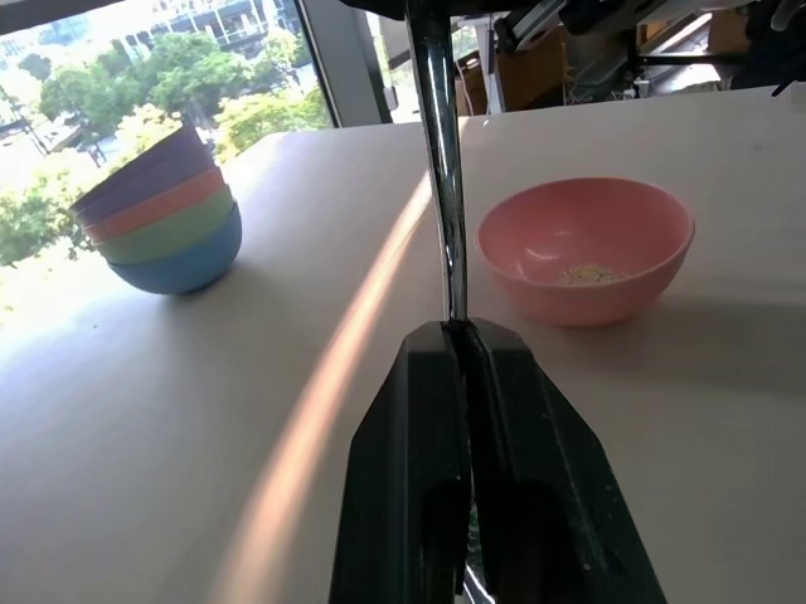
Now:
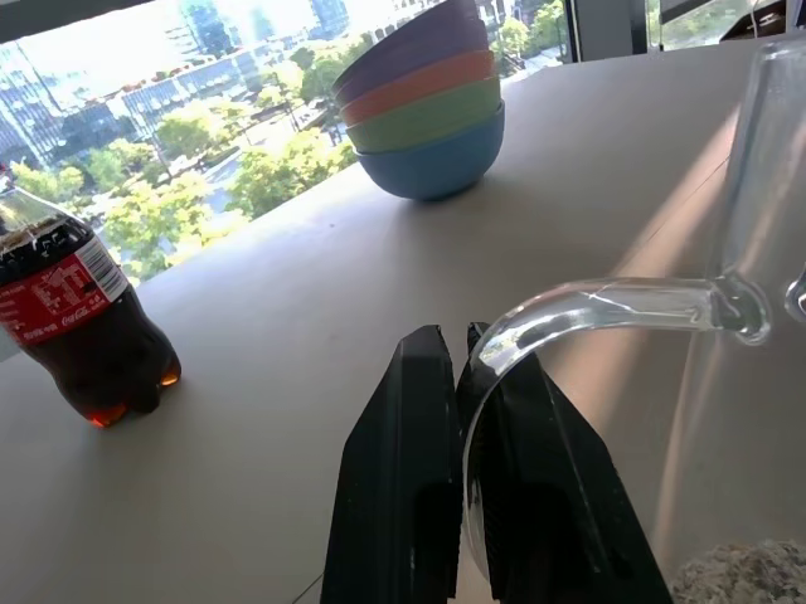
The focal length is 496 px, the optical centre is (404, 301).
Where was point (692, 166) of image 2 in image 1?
[381, 258]
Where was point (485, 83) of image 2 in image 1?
[216, 197]
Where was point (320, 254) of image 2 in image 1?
[87, 356]
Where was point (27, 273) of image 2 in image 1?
out of view
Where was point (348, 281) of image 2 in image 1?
[117, 386]
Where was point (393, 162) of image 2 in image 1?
[145, 268]
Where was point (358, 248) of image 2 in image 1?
[124, 348]
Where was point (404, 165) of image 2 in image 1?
[156, 269]
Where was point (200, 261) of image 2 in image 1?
out of view
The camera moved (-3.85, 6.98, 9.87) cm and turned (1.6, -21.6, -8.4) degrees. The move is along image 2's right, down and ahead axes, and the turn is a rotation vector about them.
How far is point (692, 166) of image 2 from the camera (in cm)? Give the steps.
Match in image 1: (381, 258)
Lens distortion: small
With the camera's turn undone = (381, 258) rotated by (-1.6, 21.6, 8.4) degrees = (579, 281)
Parallax in y = 281 − 166 = 115 px
Pixels from centre = 281 − 301 = -20 px
Depth = (focal length × move down − pixels from centre × move ahead) ÷ parallax = (496 × 6.98 − (-20) × 9.87) ÷ 115 = (3462.08 − (-197.4)) ÷ 115 = 3659.48 ÷ 115 = 31.8 cm
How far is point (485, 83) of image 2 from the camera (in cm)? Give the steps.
Match in image 1: (216, 197)
Lens distortion: small
With the camera's turn undone = (216, 197) rotated by (-1.6, 21.6, 8.4) degrees = (426, 206)
Parallax in y = 206 − 83 = 123 px
Pixels from centre = 206 − 301 = -95 px
Depth = (focal length × move down − pixels from centre × move ahead) ÷ parallax = (496 × 6.98 − (-95) × 9.87) ÷ 123 = (3462.08 − (-937.65)) ÷ 123 = 4399.73 ÷ 123 = 35.8 cm
